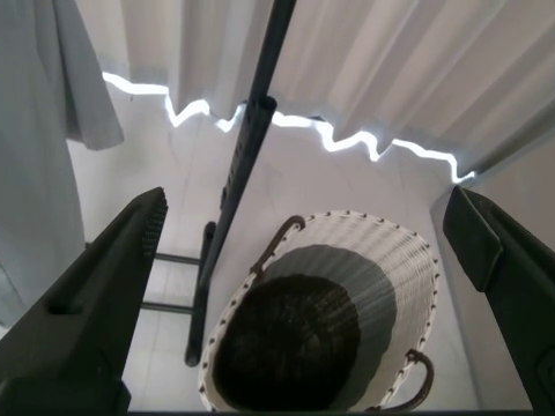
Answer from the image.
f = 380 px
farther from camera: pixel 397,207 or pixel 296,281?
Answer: I'd go with pixel 397,207.
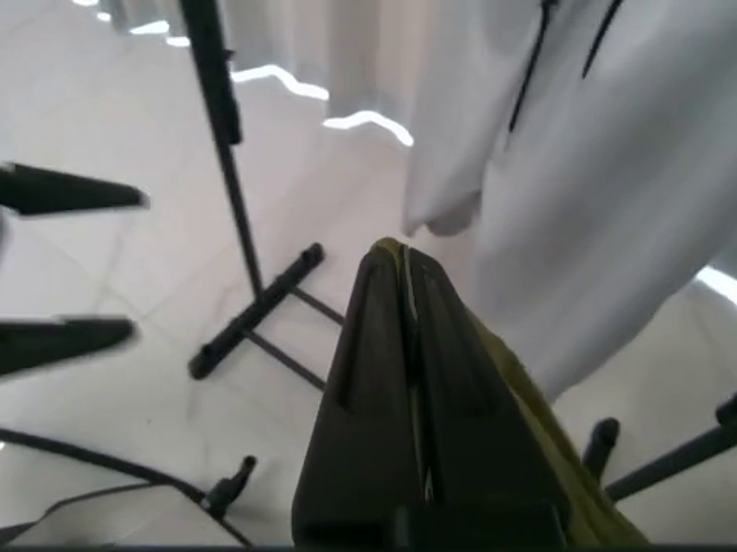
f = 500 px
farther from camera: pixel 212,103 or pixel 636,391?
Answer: I'd go with pixel 636,391.
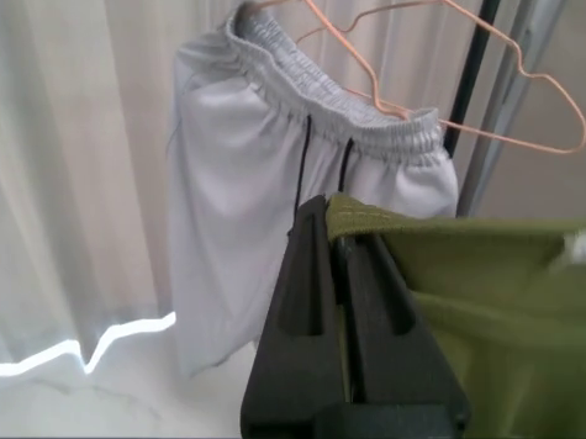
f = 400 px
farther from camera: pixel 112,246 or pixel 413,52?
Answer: I'd go with pixel 413,52.
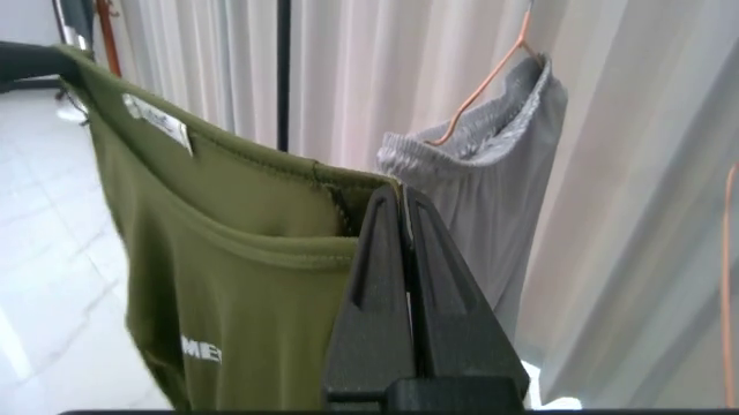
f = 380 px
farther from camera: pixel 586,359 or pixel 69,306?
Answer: I'd go with pixel 69,306.
